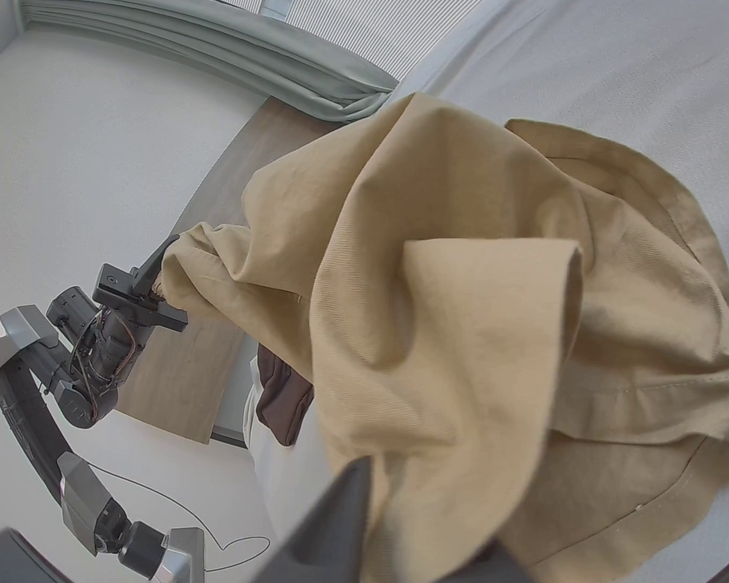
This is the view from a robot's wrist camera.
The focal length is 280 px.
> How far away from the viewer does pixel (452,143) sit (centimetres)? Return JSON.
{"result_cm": 9.5}
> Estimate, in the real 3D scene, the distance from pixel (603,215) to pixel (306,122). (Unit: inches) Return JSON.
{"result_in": 54.7}
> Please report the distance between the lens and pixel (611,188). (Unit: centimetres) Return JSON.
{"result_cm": 10.3}
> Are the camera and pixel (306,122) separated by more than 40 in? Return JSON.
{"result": true}
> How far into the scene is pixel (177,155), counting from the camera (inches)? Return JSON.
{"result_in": 39.2}
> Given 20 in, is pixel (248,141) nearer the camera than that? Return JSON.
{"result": false}
